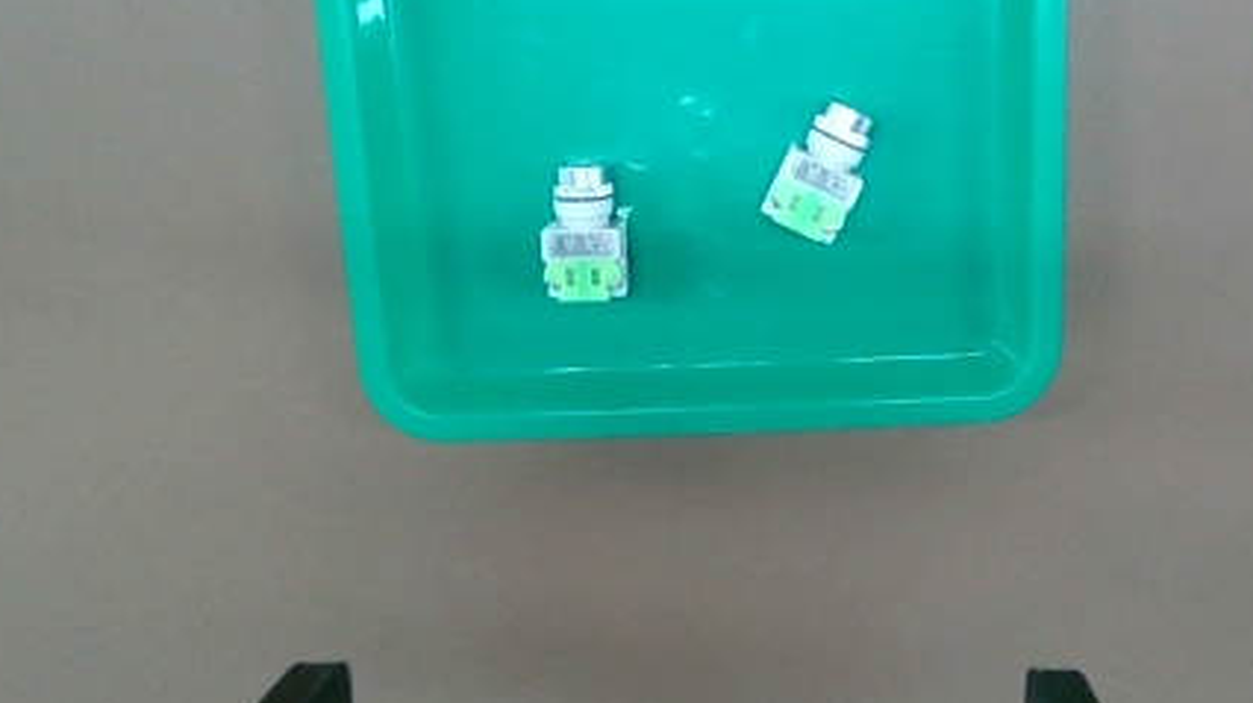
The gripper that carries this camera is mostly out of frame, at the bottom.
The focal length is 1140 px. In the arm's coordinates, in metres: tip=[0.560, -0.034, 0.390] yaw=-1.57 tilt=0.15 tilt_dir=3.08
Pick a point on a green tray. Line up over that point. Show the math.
Green tray: at (654, 16)
Spot straight below the gripper: (751, 200)
Error right in the picture: about -0.043 m
Error up in the picture: about 0.088 m
Picture right, in the arm's axes = (cos(yaw), sin(yaw)) = (cos(-1.57), sin(-1.57)) = (0.001, -1.000)
Picture up, in the arm's axes = (-sin(yaw), cos(yaw)) = (1.000, 0.001)
Move = error right * picture right + error up * picture up = -0.043 * (0.001, -1.000) + 0.088 * (1.000, 0.001) = (0.088, 0.043) m
New position = tip + move = (0.560, -0.034) + (0.088, 0.043) = (0.648, 0.009) m
Length of the move = sqrt(0.088^2 + 0.043^2) = 0.098 m
Lined up to begin with (within 0.02 m)? 0.098 >= 0.02, so no
